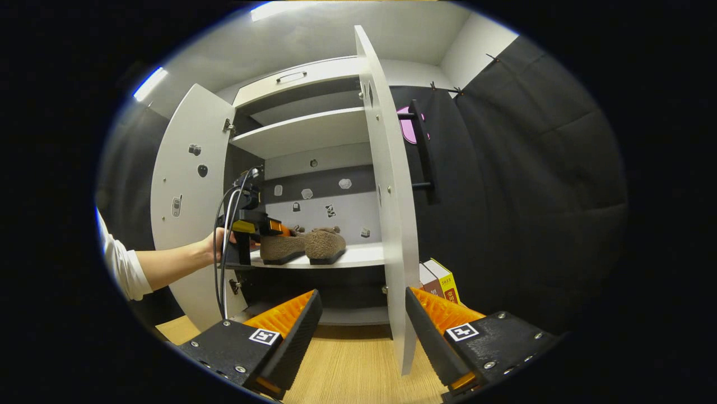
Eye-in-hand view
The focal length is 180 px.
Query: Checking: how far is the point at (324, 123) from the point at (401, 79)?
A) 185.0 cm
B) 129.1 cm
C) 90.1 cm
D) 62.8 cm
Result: B)
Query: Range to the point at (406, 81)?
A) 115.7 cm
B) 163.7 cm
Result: A)
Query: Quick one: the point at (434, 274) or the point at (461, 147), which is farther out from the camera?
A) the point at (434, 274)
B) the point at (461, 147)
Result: B)
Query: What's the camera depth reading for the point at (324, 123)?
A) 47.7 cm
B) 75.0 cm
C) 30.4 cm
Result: A)
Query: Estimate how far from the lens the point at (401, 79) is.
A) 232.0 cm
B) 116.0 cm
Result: B)
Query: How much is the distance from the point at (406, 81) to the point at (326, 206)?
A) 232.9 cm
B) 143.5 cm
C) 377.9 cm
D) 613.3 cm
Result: B)
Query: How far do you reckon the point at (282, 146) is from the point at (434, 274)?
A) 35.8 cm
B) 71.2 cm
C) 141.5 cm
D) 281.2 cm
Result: B)
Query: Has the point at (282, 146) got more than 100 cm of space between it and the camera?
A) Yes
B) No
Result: B)
